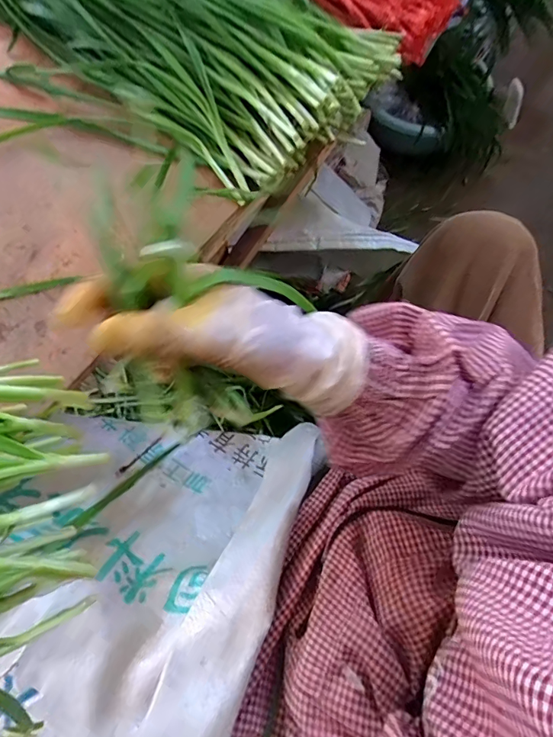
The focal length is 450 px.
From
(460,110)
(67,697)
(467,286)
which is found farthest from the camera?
(460,110)

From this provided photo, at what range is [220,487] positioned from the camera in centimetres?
49.1

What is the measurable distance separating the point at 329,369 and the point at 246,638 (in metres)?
0.221

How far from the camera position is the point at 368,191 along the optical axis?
83.6cm

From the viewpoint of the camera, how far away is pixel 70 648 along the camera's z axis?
33.1 cm

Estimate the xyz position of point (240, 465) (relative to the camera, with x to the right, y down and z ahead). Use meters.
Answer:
(-0.041, 0.110, 0.521)

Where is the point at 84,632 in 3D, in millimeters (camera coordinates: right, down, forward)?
(-140, 191, 338)

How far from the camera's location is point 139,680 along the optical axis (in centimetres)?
32.8

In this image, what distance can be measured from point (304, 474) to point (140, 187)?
0.299 metres

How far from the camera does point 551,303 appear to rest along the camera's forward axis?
861 mm

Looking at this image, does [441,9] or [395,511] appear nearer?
[395,511]

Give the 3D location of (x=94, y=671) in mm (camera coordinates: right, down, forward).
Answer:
(-127, 210, 327)

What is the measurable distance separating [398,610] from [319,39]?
1.498 feet

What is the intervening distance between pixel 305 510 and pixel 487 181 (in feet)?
3.165

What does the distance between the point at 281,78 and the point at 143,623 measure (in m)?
0.463

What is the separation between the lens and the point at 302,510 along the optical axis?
1.419 ft

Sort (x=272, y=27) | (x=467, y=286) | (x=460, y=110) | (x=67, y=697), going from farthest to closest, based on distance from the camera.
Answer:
(x=460, y=110) > (x=467, y=286) > (x=272, y=27) > (x=67, y=697)

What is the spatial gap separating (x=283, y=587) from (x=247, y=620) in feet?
0.169

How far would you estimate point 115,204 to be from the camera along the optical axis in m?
0.390

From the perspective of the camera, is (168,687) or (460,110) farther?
(460,110)

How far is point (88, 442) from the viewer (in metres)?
0.459

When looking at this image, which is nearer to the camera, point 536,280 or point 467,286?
point 536,280

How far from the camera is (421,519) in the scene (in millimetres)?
364
